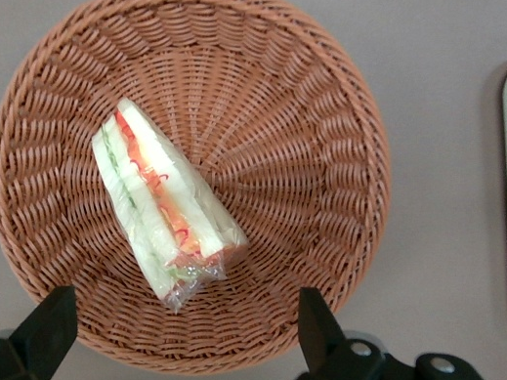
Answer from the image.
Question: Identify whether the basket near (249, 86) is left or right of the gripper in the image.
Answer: right

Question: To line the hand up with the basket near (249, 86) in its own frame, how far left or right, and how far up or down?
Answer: right by 0.038 m; up by 0.096 m

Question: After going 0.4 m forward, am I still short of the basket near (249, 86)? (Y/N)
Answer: N

